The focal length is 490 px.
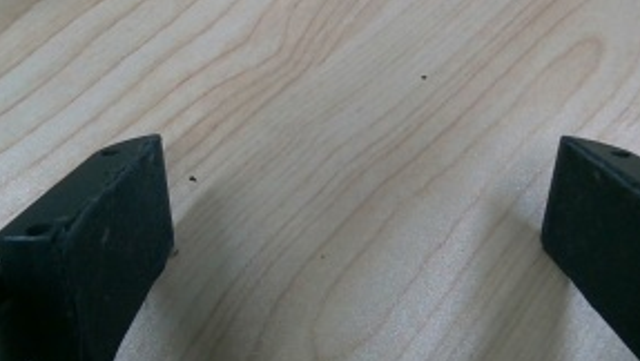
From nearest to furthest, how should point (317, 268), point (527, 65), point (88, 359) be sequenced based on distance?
point (88, 359)
point (317, 268)
point (527, 65)

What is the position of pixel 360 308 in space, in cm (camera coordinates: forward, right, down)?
(9.5, 0.8, 2.5)

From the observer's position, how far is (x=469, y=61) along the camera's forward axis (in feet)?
0.394

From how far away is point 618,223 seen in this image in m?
0.074

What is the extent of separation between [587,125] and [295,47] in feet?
0.238

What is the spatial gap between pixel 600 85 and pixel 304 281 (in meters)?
0.087

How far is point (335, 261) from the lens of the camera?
3.91 inches

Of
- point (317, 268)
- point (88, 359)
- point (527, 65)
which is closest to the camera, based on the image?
point (88, 359)

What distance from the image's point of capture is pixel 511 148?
0.361ft

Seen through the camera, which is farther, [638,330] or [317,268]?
[317,268]

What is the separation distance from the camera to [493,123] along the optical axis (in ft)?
0.370

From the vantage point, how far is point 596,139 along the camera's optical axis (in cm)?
11.1

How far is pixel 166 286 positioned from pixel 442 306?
55 millimetres

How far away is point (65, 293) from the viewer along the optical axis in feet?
0.205

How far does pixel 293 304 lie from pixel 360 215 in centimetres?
2.3

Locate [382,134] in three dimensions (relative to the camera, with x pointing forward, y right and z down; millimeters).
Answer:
(111, 14, -10)

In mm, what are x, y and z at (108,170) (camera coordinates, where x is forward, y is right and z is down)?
(78, -34, -2)

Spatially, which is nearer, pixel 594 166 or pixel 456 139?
pixel 594 166

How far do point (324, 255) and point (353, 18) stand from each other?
6.3 centimetres

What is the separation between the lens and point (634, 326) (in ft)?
0.236

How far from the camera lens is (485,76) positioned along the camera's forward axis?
4.65 inches

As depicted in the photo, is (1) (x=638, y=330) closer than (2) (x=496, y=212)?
Yes

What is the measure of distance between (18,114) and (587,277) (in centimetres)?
12.5
